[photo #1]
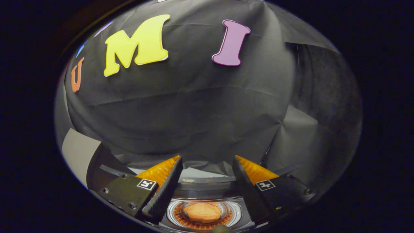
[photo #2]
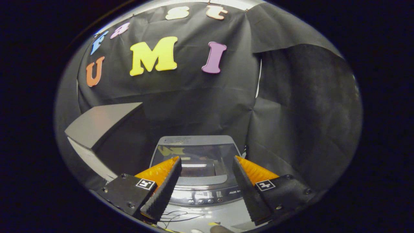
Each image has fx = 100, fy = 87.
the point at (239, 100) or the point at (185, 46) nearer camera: the point at (185, 46)
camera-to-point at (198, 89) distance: 29.1 inches
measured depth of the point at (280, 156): 21.0 inches
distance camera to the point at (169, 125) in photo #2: 33.2 inches
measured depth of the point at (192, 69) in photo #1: 15.2 inches
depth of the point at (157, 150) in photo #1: 27.1 inches
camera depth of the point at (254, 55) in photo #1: 13.5 inches
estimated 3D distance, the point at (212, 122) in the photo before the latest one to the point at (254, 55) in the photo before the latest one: 18.1 inches
